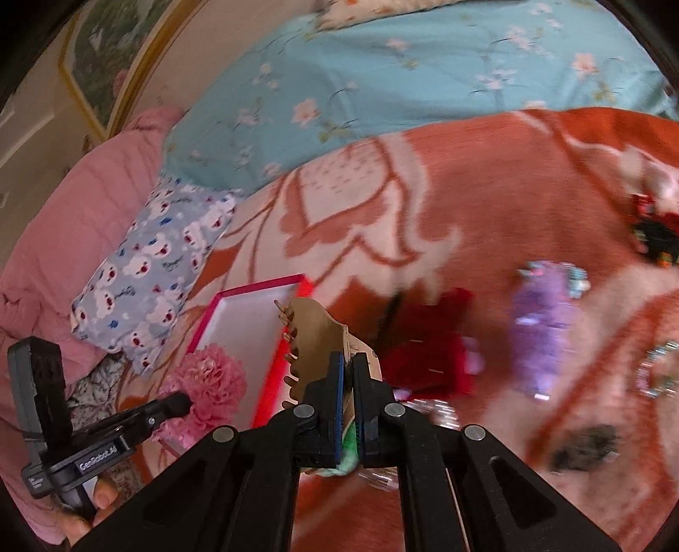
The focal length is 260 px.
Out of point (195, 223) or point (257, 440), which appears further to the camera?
point (195, 223)

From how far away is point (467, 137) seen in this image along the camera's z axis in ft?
1.107

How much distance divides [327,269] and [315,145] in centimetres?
30.7

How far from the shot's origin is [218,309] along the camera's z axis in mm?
442

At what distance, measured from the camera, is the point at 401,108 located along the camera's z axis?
1.267ft

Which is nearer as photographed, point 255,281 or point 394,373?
point 394,373

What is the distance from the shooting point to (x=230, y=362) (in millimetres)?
190

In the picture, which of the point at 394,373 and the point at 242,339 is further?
the point at 242,339

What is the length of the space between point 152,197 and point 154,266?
0.254 meters

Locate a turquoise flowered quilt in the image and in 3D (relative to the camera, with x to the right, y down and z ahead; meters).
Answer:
(425, 85), at (0.142, -0.363, 0.339)

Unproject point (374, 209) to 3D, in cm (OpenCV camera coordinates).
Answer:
(4.9, -13.1, 40.3)

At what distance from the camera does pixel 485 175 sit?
1.008 feet

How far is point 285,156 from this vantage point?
1.750 ft

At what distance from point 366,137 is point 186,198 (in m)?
0.498

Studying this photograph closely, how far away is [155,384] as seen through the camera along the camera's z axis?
41.9 cm

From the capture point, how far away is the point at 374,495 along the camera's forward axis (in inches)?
6.14

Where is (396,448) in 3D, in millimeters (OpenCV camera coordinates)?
(15, 46, 66)

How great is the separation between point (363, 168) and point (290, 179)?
0.600ft

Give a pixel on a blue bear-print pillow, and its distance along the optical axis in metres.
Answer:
(157,251), 0.509 metres
